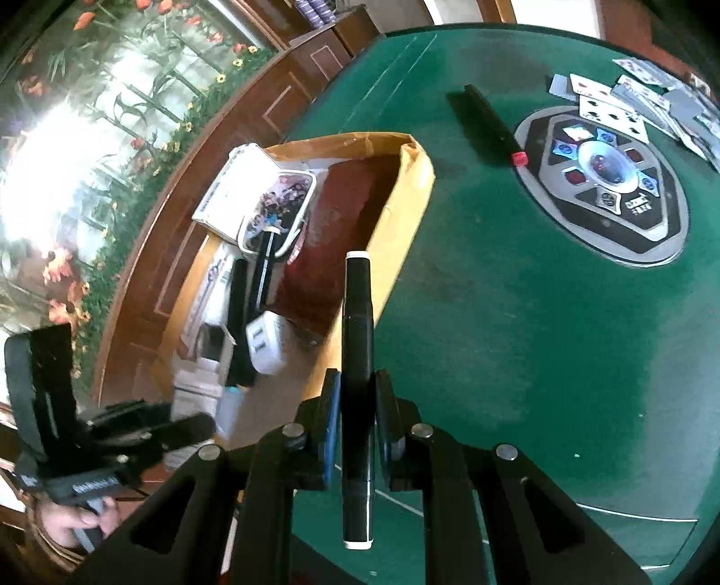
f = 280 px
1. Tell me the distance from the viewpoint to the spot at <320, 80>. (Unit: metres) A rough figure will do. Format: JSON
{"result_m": 1.03}
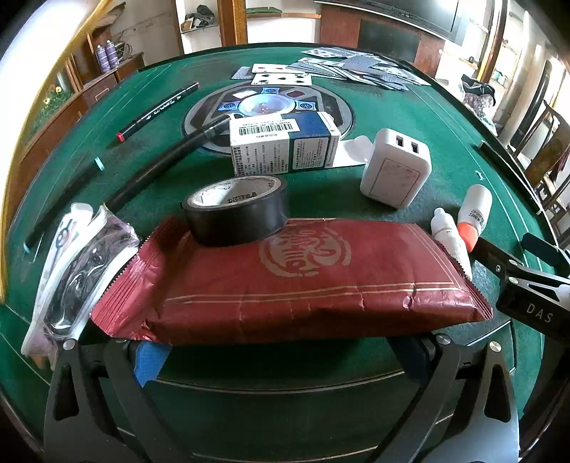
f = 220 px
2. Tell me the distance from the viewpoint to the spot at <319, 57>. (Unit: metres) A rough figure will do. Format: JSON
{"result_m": 0.35}
